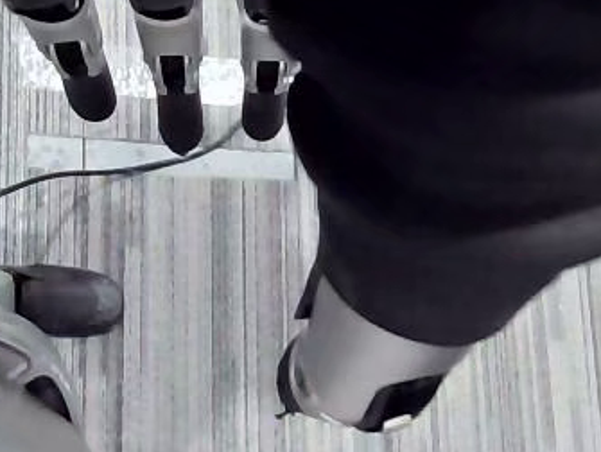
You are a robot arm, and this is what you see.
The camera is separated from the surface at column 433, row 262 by 9.7 cm.
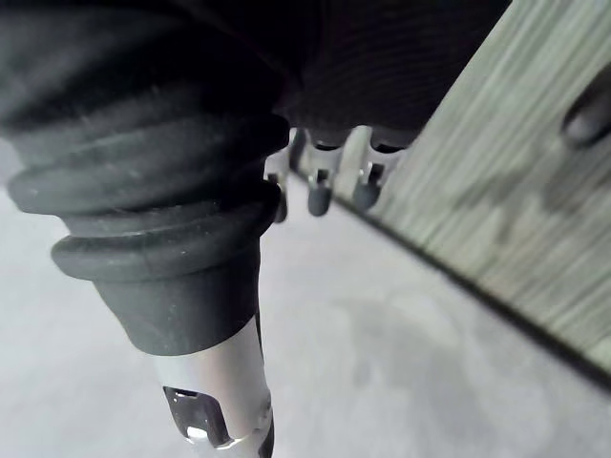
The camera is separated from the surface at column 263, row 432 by 9.4 cm.
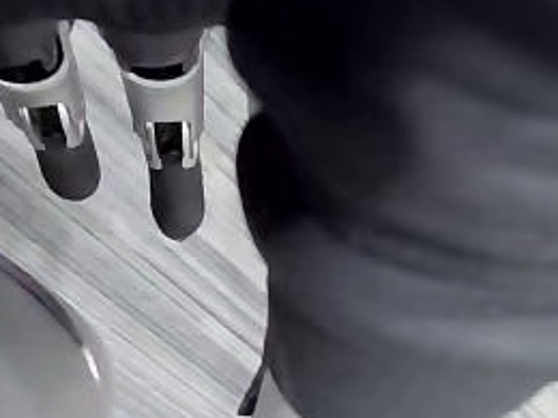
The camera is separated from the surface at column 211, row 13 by 8.1 cm.
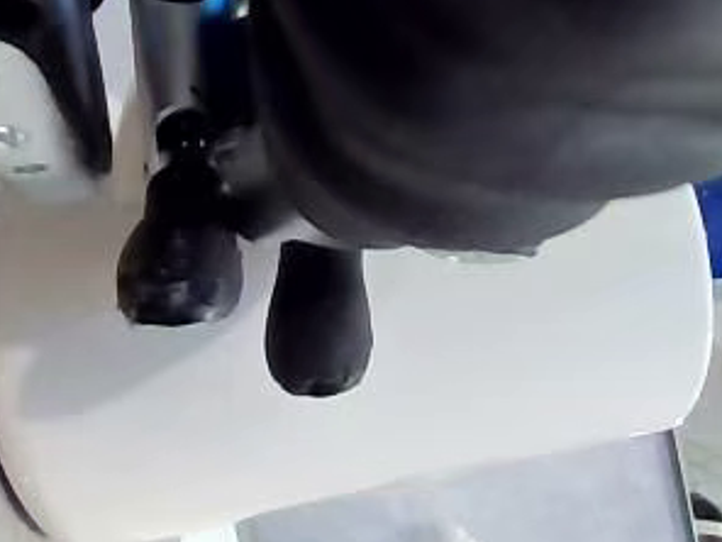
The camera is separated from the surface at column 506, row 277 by 14.4 cm.
